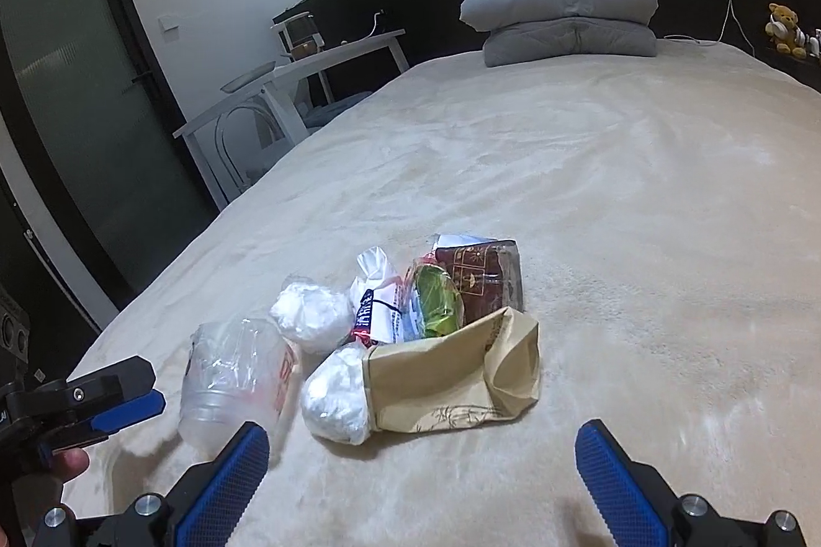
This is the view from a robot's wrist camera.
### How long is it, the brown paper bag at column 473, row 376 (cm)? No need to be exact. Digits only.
9

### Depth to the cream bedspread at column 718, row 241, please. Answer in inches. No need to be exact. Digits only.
9

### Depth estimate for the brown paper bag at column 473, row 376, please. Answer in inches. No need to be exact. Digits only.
8

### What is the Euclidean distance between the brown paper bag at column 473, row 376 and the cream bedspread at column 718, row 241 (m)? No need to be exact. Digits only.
0.22

